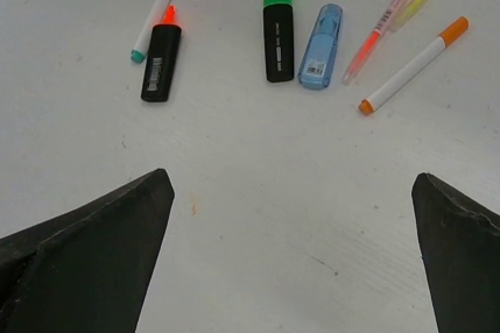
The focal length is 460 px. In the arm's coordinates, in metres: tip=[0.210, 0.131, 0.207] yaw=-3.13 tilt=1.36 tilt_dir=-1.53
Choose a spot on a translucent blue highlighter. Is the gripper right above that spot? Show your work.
Translucent blue highlighter: pixel (316, 68)
Spot straight below the gripper: (338, 279)
Gap right in the image ≈ -0.014 m
Gap up in the image ≈ 0.167 m
Image right, in the arm's axes = (cos(yaw), sin(yaw)) = (cos(-3.13), sin(-3.13)) = (-1.000, -0.012)
Image up, in the arm's axes = (-sin(yaw), cos(yaw)) = (0.012, -1.000)
Move = gap right × image right + gap up × image up = -0.014 × (-1.000, -0.012) + 0.167 × (0.012, -1.000) = (0.016, -0.167) m
New position = tip + move = (0.210, 0.131) + (0.016, -0.167) = (0.226, -0.036) m
Distance to move = √(0.016² + (-0.167)²) = 0.168 m
Lined up (within 0.02 m)? 0.168 ≥ 0.02, so no
